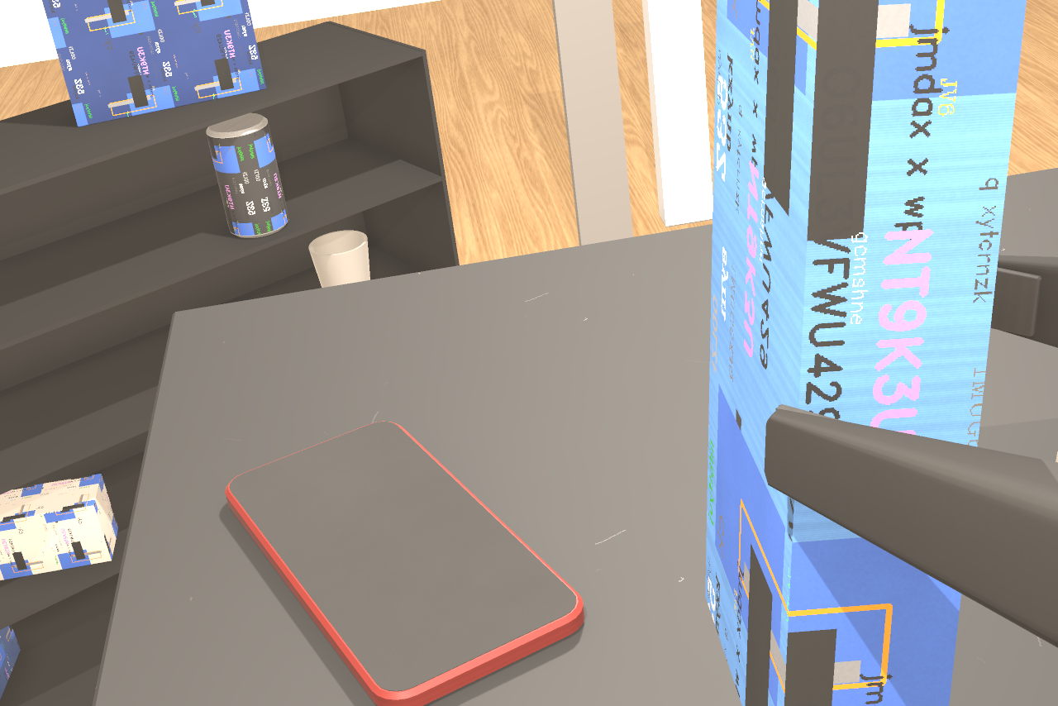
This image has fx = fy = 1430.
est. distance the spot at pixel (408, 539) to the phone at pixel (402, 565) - 0.015 m
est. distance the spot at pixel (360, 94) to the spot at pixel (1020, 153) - 1.792 m
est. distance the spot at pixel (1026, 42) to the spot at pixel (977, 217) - 3.665 m
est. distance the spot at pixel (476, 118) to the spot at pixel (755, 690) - 3.375 m
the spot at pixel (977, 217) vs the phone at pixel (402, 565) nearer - The spot at pixel (977, 217)
